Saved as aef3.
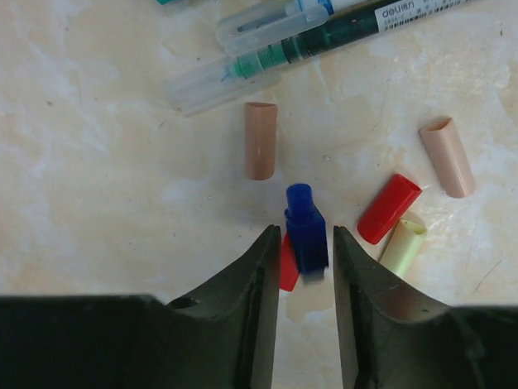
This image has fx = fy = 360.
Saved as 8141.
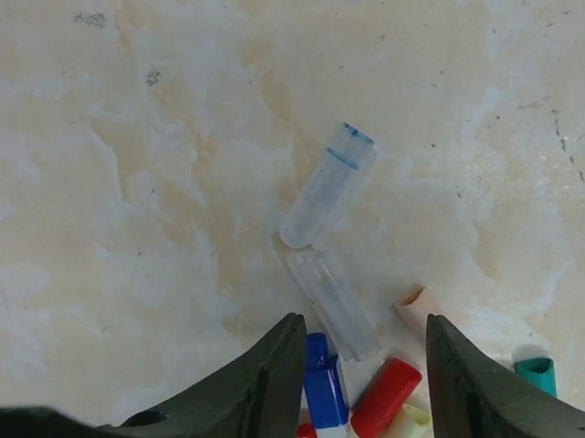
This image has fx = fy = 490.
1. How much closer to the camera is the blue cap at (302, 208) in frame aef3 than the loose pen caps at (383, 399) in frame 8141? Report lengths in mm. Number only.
57
